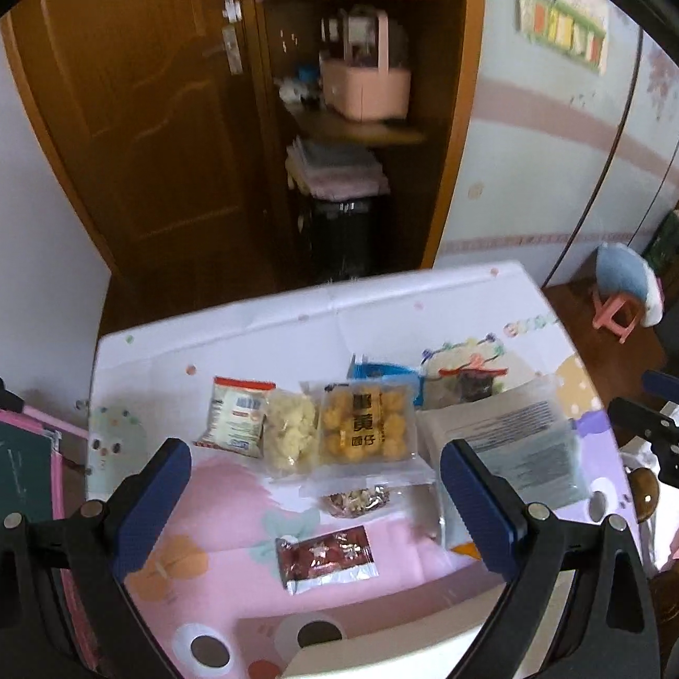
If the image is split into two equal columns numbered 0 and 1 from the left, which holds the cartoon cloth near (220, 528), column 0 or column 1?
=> Column 0.
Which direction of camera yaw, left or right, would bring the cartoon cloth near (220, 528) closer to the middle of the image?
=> Left.
